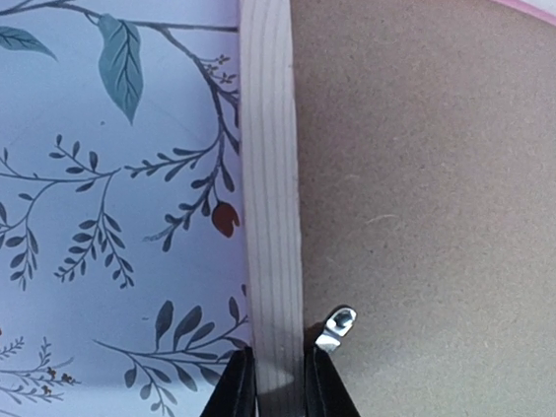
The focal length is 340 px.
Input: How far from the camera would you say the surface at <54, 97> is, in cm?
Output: 9.1cm
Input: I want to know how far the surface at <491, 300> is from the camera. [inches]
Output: 4.6in
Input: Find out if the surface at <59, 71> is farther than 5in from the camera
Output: No
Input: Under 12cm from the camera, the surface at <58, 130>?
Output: Yes
